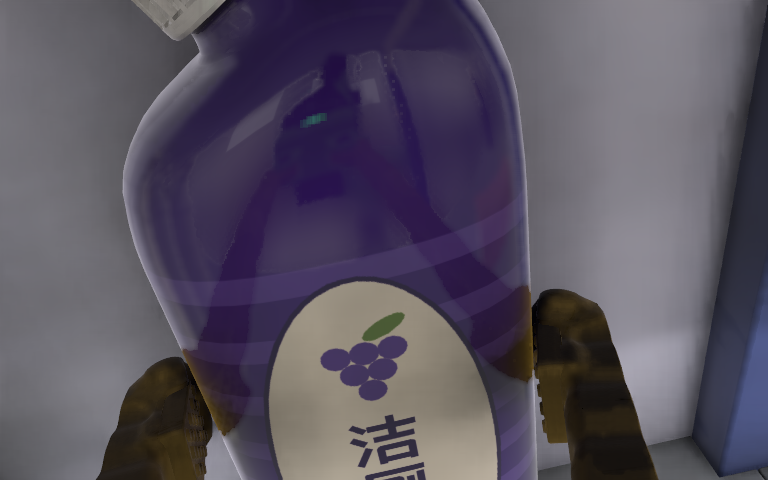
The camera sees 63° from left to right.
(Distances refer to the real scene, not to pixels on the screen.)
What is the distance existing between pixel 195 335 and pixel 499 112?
0.246 feet

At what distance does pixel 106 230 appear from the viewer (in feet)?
0.583

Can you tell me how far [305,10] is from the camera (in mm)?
101

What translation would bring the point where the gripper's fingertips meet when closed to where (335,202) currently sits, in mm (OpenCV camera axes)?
(-4, -41, -59)

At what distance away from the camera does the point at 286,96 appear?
103 mm

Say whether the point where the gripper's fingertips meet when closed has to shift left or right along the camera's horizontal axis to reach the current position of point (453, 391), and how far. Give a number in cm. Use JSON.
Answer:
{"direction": "right", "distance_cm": 2.0}

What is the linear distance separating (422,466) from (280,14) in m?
0.108

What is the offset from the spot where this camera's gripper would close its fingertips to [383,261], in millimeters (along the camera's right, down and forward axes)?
(4, -30, -51)

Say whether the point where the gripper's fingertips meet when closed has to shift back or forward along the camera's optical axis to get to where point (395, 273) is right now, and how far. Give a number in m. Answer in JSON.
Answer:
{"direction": "back", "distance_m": 0.049}

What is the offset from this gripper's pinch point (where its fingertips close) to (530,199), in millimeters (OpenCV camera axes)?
(49, -46, 22)

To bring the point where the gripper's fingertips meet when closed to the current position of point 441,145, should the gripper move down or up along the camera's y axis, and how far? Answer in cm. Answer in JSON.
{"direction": "up", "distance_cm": 5.1}

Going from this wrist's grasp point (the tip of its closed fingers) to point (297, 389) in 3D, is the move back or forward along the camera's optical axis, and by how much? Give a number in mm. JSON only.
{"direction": "back", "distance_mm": 35}

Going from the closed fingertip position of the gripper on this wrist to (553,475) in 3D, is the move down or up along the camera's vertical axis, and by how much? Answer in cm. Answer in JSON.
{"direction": "down", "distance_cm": 6.4}

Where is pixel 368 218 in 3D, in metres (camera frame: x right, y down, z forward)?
(-0.003, -0.004, 0.114)

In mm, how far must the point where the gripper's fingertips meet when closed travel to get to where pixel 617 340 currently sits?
108

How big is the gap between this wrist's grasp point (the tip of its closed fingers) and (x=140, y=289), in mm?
74

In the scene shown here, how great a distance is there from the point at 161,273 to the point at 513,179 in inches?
2.79

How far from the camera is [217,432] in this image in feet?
0.745

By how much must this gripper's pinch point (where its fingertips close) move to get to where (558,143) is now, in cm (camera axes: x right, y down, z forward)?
(5.5, -6.2, 1.3)

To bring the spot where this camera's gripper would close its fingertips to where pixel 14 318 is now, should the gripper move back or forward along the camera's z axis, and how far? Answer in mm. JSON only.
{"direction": "forward", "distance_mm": 19}
